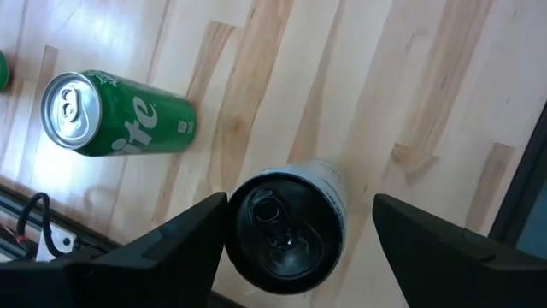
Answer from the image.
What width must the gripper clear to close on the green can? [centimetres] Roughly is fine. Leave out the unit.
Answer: 6
